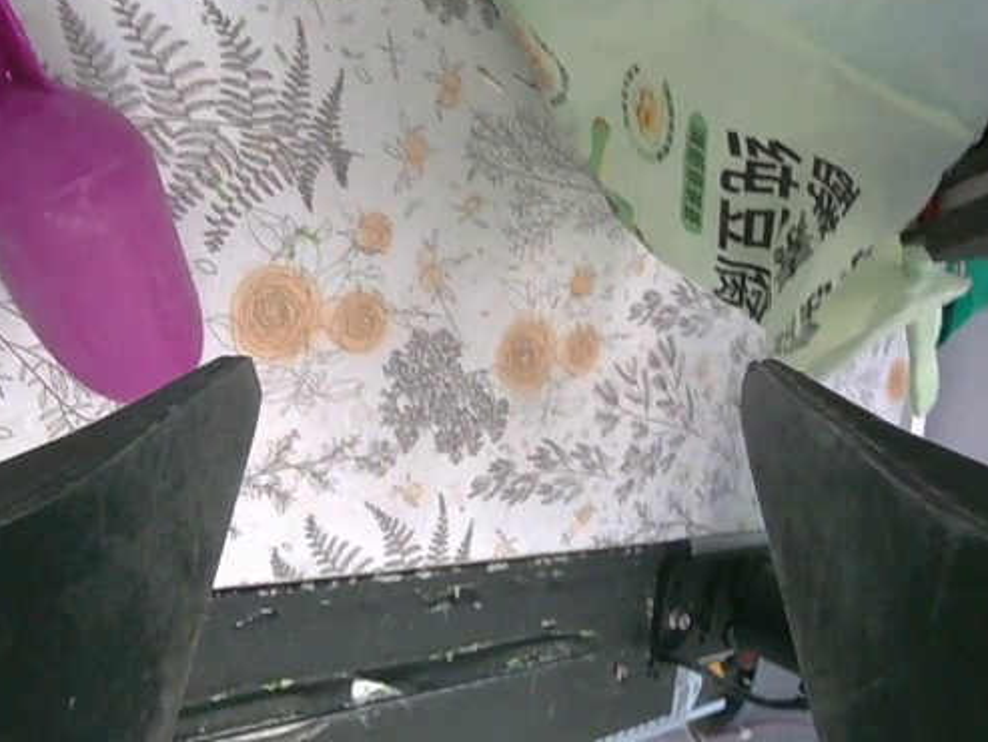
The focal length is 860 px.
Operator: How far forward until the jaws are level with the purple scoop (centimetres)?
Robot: Looks like 9.8 cm.
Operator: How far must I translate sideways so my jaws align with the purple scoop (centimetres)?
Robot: Estimate: 13.2 cm left.
